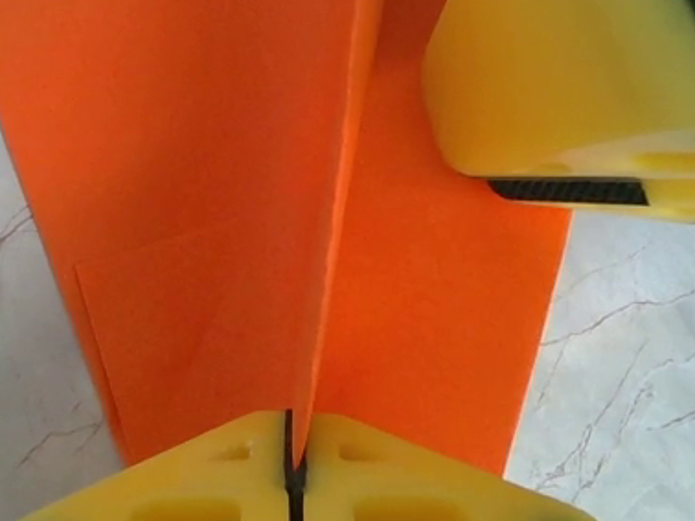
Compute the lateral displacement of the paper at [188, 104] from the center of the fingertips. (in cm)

For the paper at [188, 104]: 1.7 centimeters to the left.

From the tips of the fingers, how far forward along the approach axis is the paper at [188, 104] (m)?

About 0.041 meters.

